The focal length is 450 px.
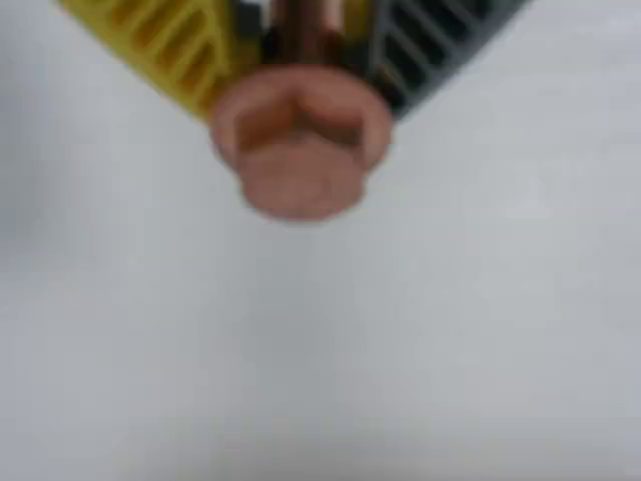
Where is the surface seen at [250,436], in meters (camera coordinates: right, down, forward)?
(-0.034, 0.118, 0.267)

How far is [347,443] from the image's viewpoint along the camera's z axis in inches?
10.50

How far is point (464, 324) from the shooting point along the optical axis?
10.28 inches

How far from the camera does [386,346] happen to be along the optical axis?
0.26 m

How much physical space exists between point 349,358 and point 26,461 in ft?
0.63

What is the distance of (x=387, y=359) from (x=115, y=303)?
0.16 meters

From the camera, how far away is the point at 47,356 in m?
0.27

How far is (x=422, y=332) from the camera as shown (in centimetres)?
26.3

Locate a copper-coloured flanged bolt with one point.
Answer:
(300,144)

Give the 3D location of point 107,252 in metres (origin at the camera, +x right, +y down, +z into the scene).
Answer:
(-0.116, 0.010, 0.262)

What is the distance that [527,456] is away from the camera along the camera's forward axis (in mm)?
266

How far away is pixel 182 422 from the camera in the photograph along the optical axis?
269 millimetres

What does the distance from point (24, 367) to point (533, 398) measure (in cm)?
29.5

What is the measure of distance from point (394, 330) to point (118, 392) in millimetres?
165

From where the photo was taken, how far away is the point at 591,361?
25.8 cm
